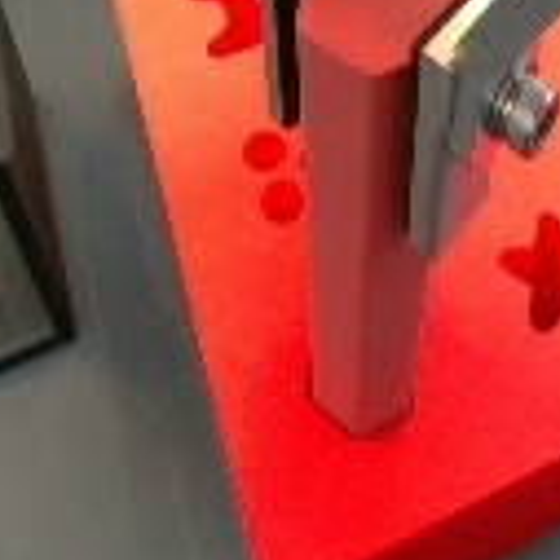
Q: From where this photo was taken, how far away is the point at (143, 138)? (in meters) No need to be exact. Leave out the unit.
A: 0.33
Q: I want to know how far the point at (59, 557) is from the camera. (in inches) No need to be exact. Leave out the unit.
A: 9
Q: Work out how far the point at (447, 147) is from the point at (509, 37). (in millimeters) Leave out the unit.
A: 21
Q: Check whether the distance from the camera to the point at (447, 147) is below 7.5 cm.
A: No
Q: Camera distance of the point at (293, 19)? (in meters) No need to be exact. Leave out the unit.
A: 0.14
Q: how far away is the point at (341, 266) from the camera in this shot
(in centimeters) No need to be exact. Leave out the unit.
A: 15
